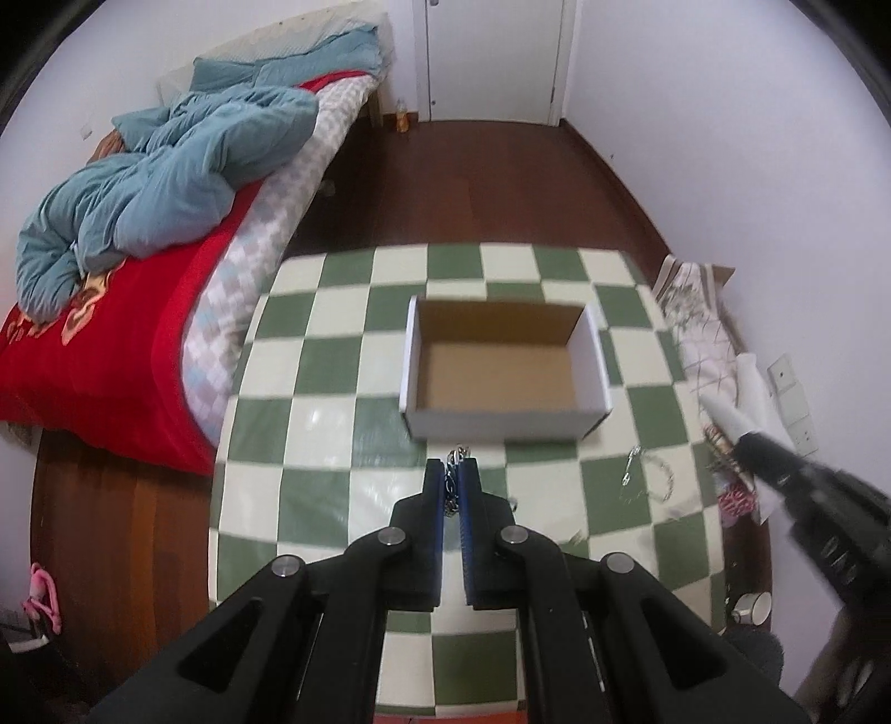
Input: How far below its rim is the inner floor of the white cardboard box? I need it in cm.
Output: ~7.0 centimeters
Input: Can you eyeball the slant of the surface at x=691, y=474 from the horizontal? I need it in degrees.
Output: ~0 deg
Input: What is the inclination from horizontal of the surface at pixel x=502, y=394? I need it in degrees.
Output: ~0 deg
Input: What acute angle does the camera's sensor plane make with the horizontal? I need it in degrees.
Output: ~31 deg
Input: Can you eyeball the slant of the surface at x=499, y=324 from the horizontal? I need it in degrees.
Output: ~87 deg
